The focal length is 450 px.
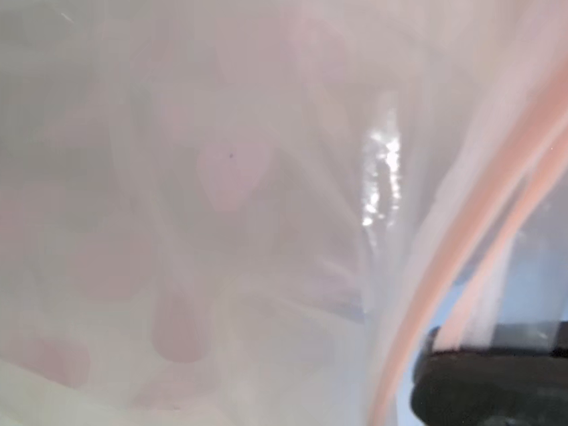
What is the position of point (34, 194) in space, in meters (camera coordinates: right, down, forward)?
(-0.108, -0.007, 0.240)

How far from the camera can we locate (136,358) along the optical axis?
0.233 m

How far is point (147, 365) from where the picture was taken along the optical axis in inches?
9.19

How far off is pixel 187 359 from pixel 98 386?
1.47 inches

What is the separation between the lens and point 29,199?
0.239 meters

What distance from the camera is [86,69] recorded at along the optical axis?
0.259 meters

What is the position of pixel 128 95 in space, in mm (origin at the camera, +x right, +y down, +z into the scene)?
(-76, -56, 262)

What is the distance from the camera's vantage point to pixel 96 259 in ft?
0.784

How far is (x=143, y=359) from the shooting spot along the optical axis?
0.767 feet

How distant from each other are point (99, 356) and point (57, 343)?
17mm

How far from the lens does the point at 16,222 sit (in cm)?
23.5

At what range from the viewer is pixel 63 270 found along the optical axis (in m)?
0.235

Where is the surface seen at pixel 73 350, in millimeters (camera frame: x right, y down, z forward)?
(-90, 59, 229)

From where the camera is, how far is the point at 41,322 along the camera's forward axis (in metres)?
0.228
